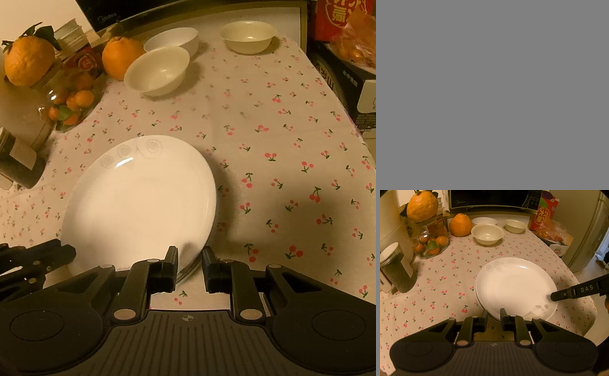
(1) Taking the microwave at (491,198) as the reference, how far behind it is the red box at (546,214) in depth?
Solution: by 26.7cm
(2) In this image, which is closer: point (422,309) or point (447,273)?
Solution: Point (422,309) is nearer the lens.
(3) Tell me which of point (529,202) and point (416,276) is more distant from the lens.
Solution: It's point (529,202).
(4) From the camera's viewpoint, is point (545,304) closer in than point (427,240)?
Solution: Yep
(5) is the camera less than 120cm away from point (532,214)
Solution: Yep
